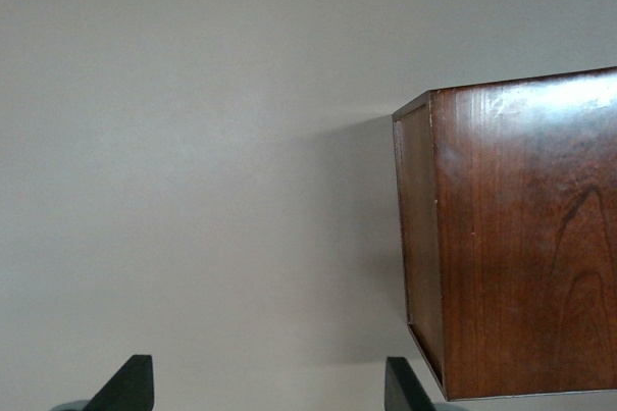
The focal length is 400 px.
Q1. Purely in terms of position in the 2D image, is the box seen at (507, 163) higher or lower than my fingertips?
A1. The box seen at (507, 163) is higher in the 2D image.

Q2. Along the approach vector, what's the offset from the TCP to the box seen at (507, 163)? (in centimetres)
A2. Looks like 24.9 centimetres.

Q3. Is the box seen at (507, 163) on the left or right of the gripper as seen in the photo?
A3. Right, no doubt.

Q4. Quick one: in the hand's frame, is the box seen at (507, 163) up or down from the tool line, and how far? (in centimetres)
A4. It's 10.8 centimetres up.

